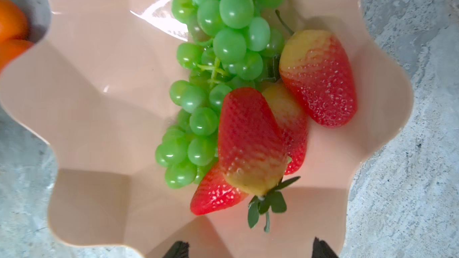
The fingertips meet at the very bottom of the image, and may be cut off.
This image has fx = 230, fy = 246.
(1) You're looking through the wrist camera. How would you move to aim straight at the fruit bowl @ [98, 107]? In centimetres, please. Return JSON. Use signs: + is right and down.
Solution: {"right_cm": -12.1, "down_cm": -1.8}
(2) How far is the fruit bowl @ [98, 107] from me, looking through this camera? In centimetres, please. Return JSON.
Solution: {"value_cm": 18.5}
